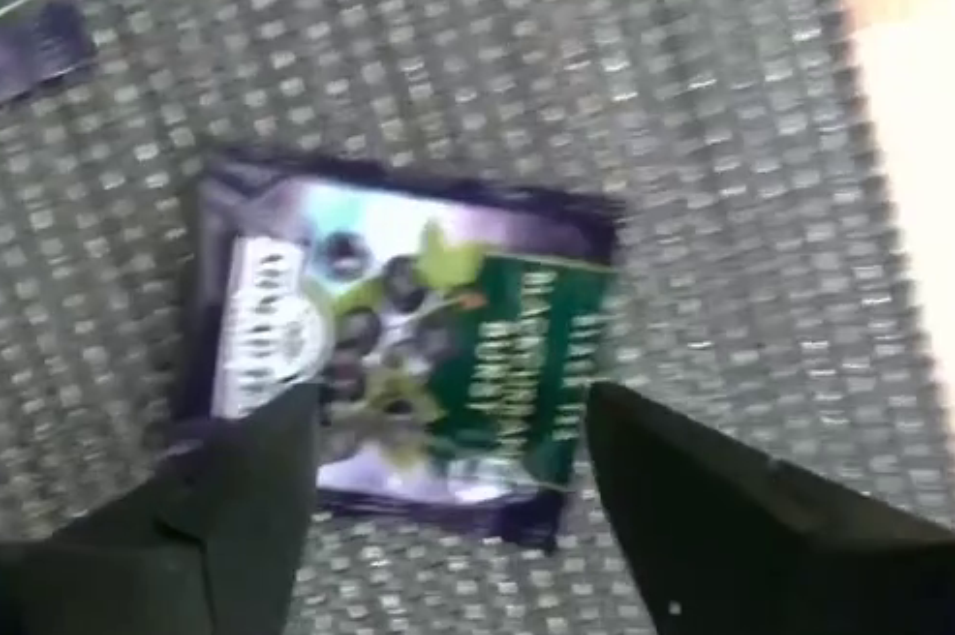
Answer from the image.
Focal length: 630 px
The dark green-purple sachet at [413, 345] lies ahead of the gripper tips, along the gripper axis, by 13 mm.
